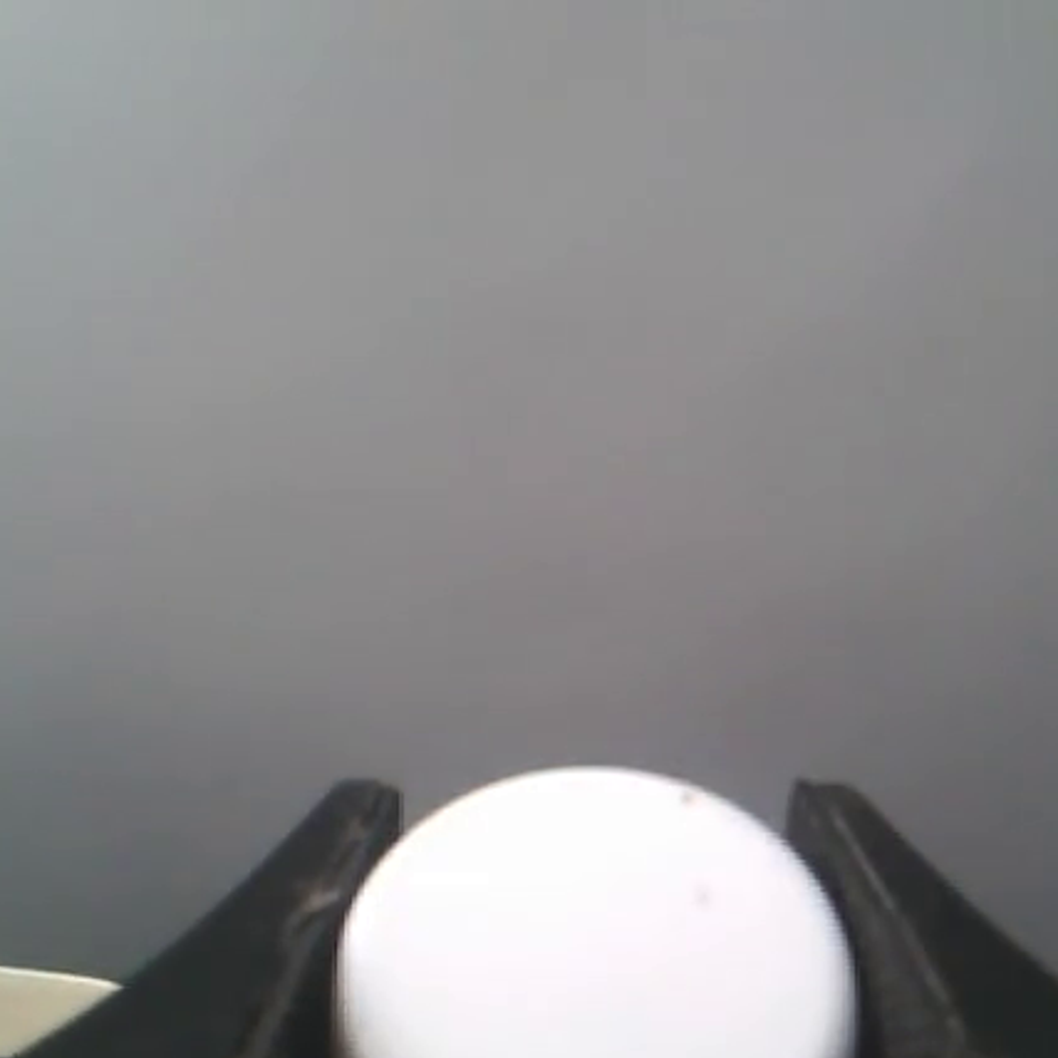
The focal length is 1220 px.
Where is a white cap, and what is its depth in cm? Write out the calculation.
Location: (598, 984)
Edge pixels: (338, 978), (851, 978)
Size in pixels = 851 - 338 = 513 px
Physical size: about 3.5 cm
Distance = focal length * physical size / size in pixels = 1220 * 3.5 / 513 = 8.3 cm
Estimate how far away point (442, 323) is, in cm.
60.1
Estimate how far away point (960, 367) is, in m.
0.592
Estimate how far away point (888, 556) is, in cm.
62.3
